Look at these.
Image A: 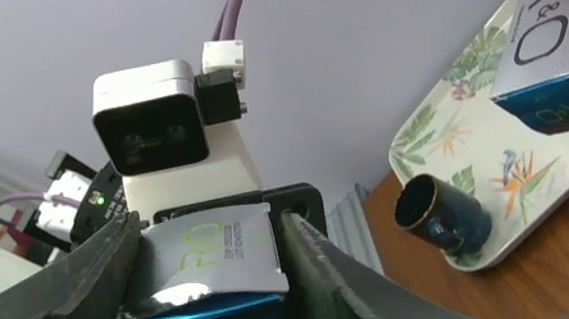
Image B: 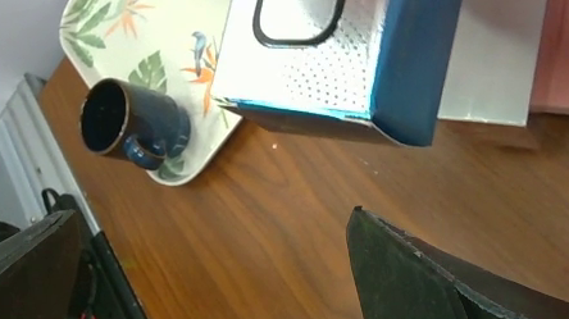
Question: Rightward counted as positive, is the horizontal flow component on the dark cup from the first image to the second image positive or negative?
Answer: Negative.

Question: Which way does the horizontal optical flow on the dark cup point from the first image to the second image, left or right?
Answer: Left.

